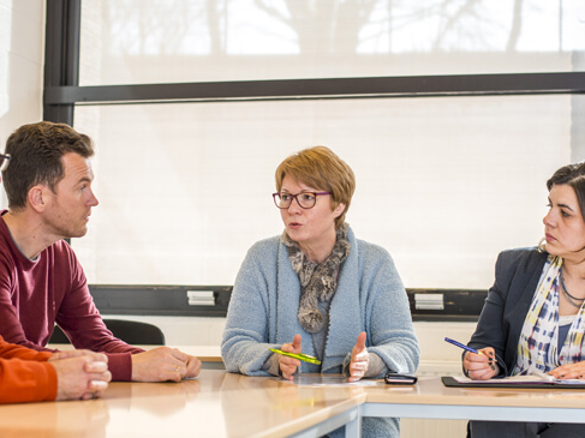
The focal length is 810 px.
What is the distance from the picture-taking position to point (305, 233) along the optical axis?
2.47m

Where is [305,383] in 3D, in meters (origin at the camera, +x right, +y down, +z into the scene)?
(0.03, 0.42, 2.08)

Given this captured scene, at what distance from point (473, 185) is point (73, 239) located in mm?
1918

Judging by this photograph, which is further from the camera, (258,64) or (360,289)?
(258,64)

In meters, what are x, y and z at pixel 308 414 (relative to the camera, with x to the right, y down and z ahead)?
(0.03, 0.37, 1.54)

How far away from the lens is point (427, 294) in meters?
3.58

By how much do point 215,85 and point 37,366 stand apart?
244 cm

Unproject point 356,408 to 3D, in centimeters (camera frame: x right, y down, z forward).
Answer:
(15, 44, 189)

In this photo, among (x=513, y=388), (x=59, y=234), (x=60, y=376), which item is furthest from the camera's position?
(x=59, y=234)

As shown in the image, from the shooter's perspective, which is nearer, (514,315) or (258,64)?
(514,315)

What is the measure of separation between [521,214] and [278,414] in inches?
90.8

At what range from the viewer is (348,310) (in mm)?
2423

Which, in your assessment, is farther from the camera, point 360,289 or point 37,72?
point 37,72

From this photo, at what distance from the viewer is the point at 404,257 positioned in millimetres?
3651

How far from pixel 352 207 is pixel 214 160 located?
0.70m

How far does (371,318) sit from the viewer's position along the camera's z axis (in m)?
2.47

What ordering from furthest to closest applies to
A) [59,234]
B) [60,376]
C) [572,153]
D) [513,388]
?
[572,153]
[59,234]
[513,388]
[60,376]

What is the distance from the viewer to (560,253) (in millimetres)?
2406

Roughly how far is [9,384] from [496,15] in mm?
2862

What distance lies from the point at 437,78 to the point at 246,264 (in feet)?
5.18

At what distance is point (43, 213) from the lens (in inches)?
92.8

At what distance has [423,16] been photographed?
147 inches

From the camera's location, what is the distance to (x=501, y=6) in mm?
3665
